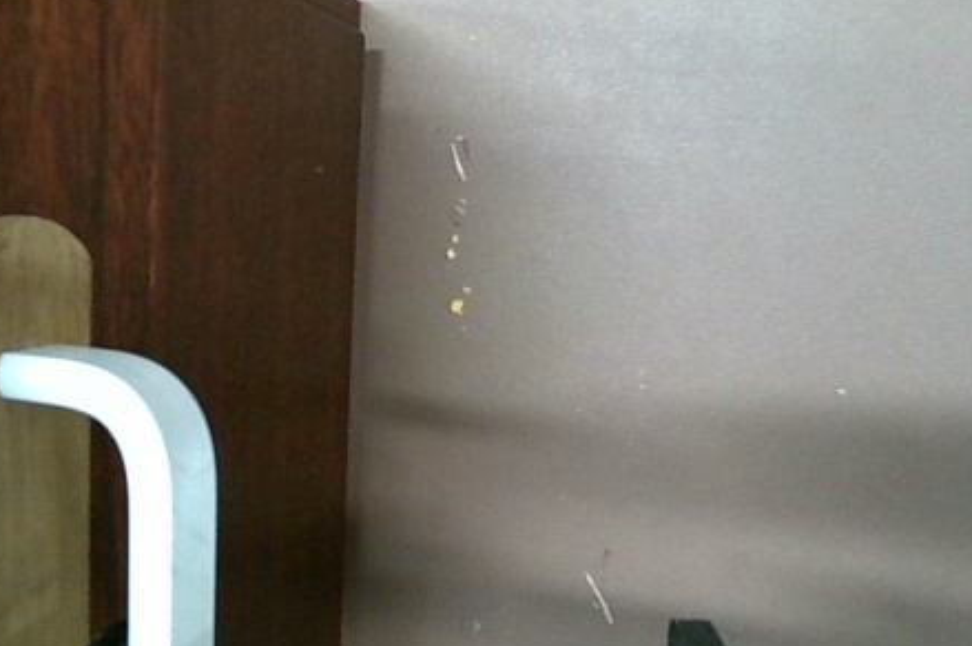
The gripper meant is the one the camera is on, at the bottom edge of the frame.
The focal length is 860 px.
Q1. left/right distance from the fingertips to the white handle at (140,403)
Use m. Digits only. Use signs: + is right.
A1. -0.040

